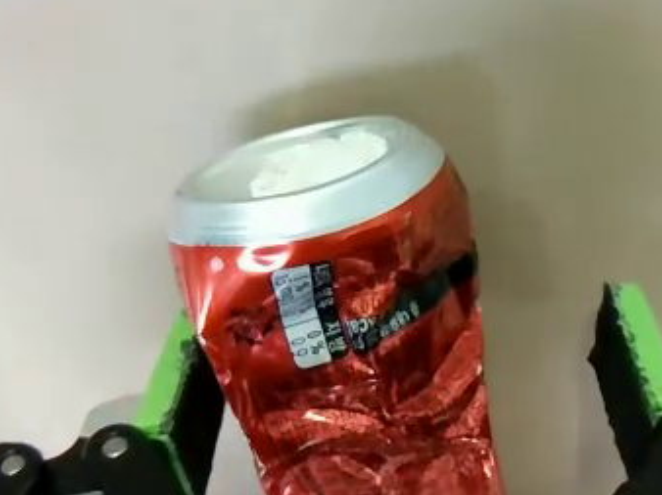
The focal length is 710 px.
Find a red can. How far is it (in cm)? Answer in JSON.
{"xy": [324, 243], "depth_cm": 10.1}
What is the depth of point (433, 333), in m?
0.109
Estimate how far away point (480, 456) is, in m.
0.118
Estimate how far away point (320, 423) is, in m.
0.109
